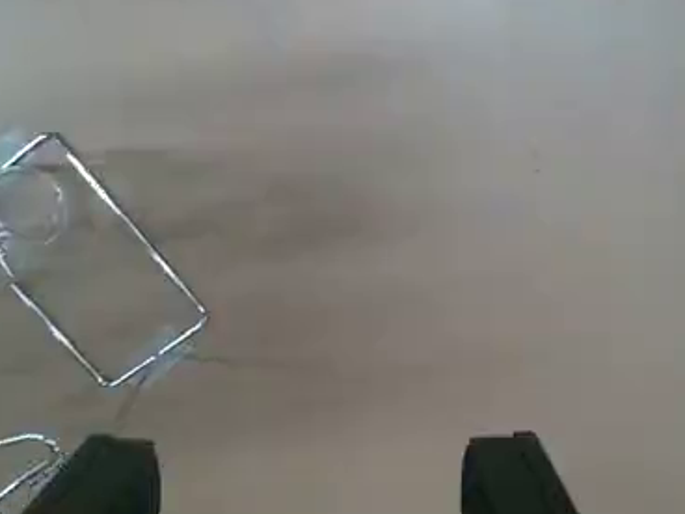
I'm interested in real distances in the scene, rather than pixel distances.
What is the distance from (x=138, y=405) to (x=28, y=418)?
0.338 ft

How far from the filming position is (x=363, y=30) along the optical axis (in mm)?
527

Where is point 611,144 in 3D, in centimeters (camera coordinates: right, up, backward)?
(20.7, 8.7, -54.2)

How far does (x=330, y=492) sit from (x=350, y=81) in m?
0.368

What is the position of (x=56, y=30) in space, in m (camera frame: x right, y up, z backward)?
(-0.217, 0.172, -0.543)

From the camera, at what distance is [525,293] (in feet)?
1.924

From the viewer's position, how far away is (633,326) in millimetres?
590

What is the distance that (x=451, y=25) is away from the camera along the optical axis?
52.2 centimetres

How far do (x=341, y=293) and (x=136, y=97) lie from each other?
22.4 cm

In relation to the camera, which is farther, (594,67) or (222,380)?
(222,380)

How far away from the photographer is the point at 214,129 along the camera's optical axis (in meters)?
0.560

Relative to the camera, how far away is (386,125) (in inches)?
21.64

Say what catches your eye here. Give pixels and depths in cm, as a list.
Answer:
- goblet cup holder (133,237): 59.3 cm

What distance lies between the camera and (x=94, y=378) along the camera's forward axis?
2.097 ft

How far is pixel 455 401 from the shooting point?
0.624 meters

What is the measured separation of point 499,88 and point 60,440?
0.490 m

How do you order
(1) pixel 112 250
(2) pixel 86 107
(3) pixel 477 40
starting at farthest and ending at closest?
(1) pixel 112 250
(2) pixel 86 107
(3) pixel 477 40

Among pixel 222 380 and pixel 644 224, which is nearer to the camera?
pixel 644 224
